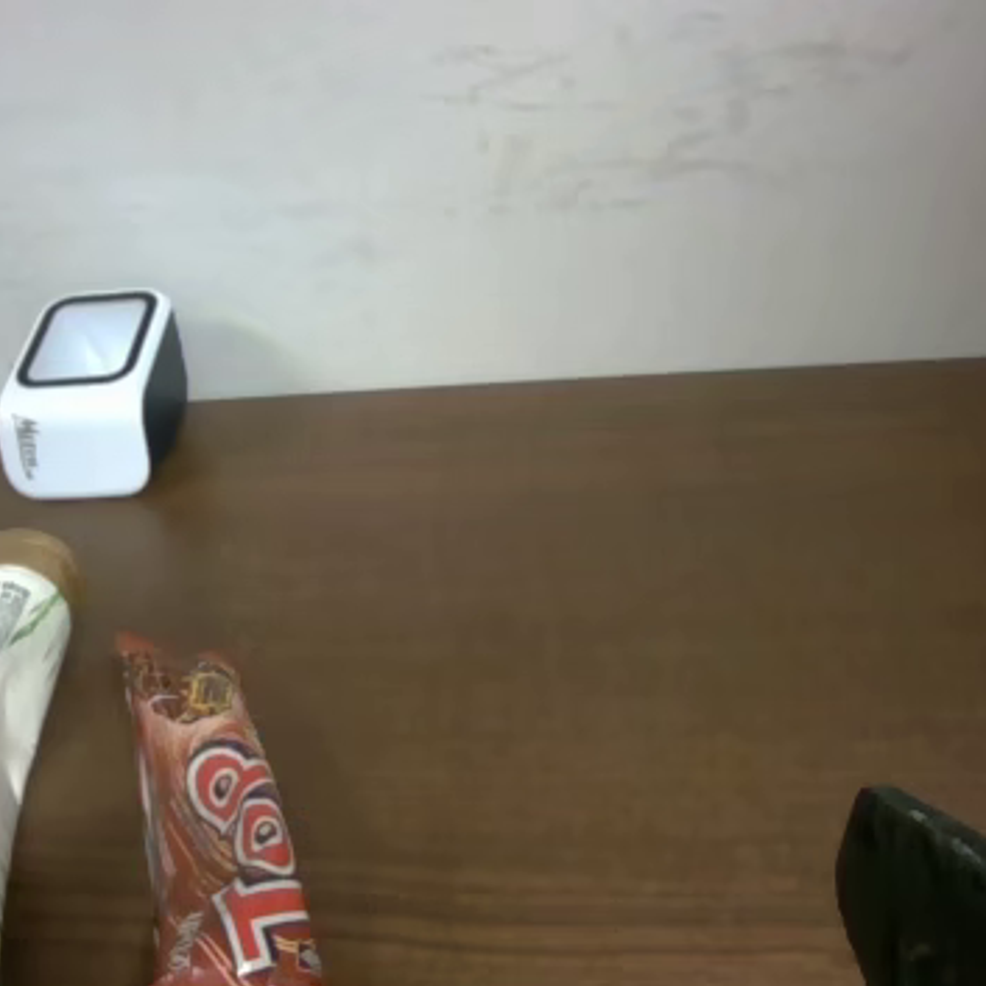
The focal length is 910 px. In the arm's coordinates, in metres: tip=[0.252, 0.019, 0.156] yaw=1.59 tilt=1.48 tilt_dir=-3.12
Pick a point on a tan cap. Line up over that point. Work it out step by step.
Tan cap: at (18, 546)
Where the gripper would land: below the image
Offset right in the image ≈ -0.174 m
Offset up in the image ≈ 0.262 m
Image right, in the arm's axes = (cos(yaw), sin(yaw)) = (cos(1.59), sin(1.59)) = (-0.019, 1.000)
Image up, in the arm's axes = (-sin(yaw), cos(yaw)) = (-1.000, -0.019)
Move = offset right × image right + offset up × image up = -0.174 × (-0.019, 1.000) + 0.262 × (-1.000, -0.019) = (-0.259, -0.179) m
New position = tip + move = (0.252, 0.019) + (-0.259, -0.179) = (-0.007, -0.160) m
Length of the move = √((-0.259)² + (-0.179)²) = 0.315 m
Lined up to begin with (within 0.02 m)? 0.315 ≥ 0.02, so no
